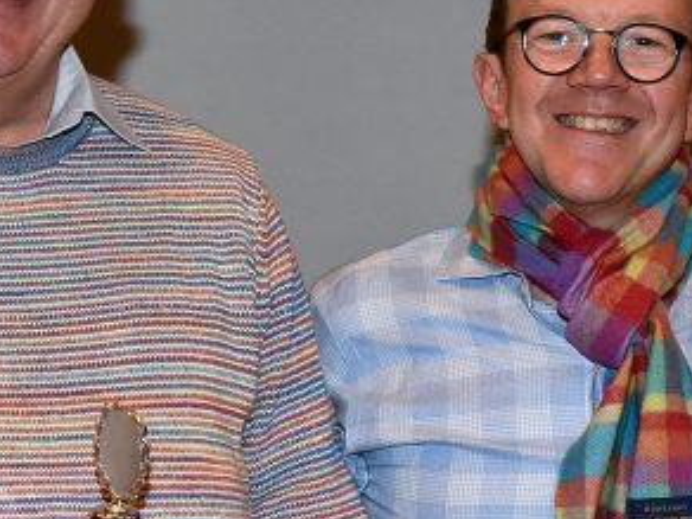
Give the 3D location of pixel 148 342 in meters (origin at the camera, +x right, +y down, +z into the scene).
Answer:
(-0.18, 0.07, 2.04)

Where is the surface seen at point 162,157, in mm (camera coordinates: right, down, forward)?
(-173, -96, 2157)

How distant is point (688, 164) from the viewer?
2.38 meters

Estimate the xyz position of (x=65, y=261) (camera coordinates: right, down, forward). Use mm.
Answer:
(-249, 2, 2034)

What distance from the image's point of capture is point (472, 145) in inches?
146

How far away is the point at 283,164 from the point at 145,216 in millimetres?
1636

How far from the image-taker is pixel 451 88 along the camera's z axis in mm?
3724

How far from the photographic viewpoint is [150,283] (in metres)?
2.07

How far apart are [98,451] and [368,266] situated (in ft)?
2.19

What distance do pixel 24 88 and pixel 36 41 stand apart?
0.05 meters

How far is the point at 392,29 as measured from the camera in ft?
12.2

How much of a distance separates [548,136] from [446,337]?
0.23 metres

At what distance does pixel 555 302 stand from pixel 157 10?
161cm

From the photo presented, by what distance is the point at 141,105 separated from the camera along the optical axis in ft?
7.28

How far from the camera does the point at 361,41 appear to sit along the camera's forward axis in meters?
3.72

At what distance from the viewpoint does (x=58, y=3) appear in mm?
2062

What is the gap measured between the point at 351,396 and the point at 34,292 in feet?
1.41

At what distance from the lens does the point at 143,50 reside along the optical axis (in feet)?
12.3
